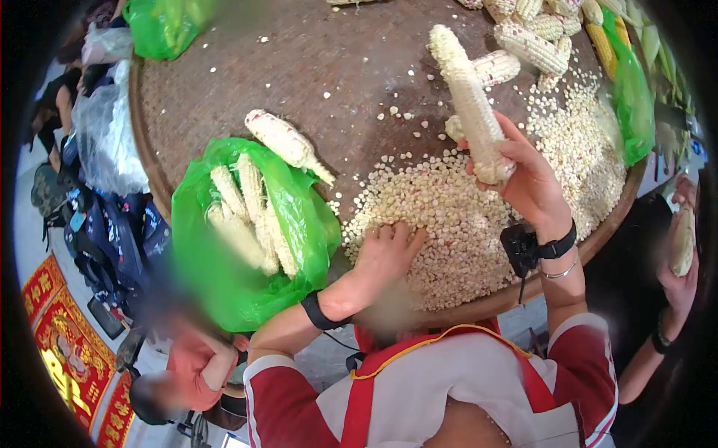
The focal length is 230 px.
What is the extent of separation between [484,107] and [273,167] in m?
0.28

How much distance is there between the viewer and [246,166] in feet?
1.09

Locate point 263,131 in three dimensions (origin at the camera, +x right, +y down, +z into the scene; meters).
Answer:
(-0.152, -0.133, 0.302)

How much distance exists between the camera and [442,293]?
415mm

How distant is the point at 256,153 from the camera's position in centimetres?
29.5

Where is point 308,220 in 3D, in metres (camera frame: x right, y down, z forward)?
(-0.078, 0.000, 0.312)

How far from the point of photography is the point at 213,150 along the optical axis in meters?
0.30

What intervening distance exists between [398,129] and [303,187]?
0.16 metres

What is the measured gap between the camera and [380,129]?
323 mm

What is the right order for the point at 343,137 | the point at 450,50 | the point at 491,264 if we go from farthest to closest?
the point at 491,264 → the point at 343,137 → the point at 450,50

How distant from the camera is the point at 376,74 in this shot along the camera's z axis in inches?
11.24

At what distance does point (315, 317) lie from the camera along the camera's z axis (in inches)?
10.82

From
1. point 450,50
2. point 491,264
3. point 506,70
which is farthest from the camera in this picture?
point 491,264

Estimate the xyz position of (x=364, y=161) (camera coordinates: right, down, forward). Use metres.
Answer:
(0.000, -0.092, 0.349)

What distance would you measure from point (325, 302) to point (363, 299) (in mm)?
51

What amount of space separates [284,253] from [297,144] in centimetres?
17.0

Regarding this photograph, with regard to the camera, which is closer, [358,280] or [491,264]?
[358,280]

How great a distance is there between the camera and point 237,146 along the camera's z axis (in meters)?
0.30

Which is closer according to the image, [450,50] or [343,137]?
[450,50]

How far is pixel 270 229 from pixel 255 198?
67 mm

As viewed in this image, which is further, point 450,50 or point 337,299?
point 337,299

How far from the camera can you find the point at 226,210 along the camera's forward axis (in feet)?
1.18

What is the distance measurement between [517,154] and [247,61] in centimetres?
42.7
